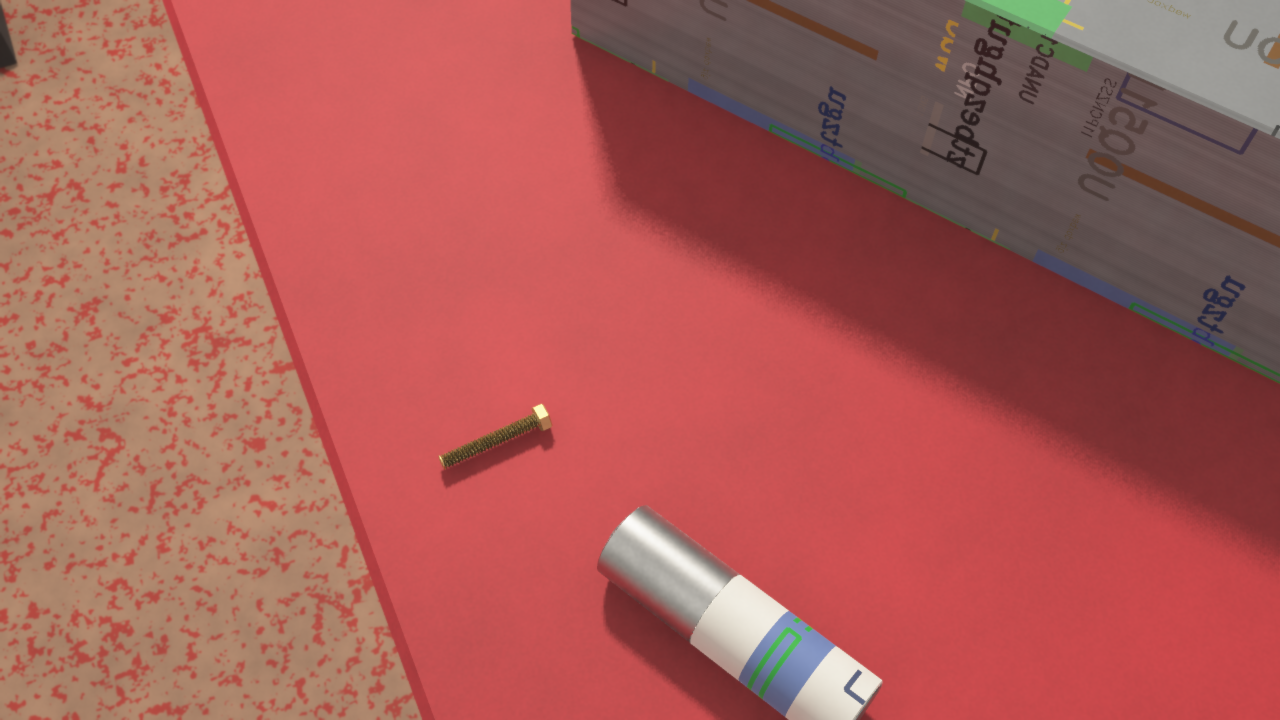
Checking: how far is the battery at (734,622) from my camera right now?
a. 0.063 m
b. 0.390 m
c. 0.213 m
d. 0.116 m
c. 0.213 m
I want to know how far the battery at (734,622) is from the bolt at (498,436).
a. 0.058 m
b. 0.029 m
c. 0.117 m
a. 0.058 m
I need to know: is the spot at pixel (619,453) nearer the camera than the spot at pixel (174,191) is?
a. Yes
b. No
a. Yes
